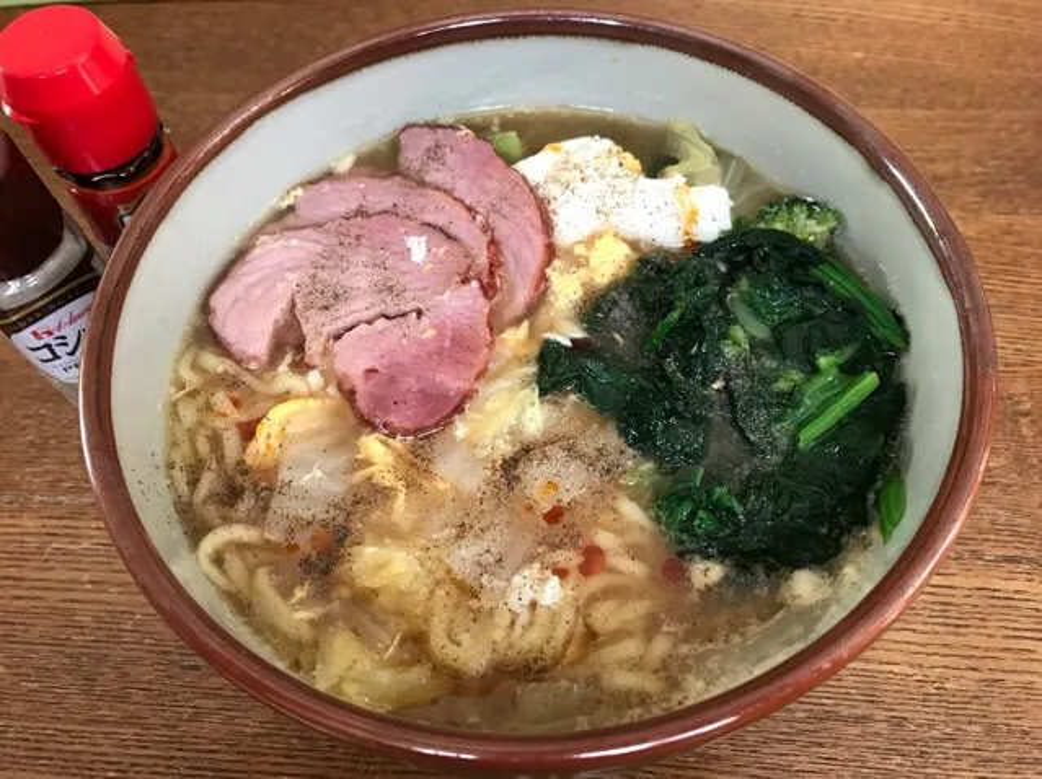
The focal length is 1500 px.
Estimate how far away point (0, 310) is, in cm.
35.3
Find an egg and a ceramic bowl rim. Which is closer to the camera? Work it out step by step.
Egg: pixel (620, 198), depth ≈ 39.1 cm
Ceramic bowl rim: pixel (589, 740), depth ≈ 28.9 cm
Compare the depths: 28.9 < 39.1
Closer: ceramic bowl rim
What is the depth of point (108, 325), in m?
0.339
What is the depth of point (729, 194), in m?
0.399
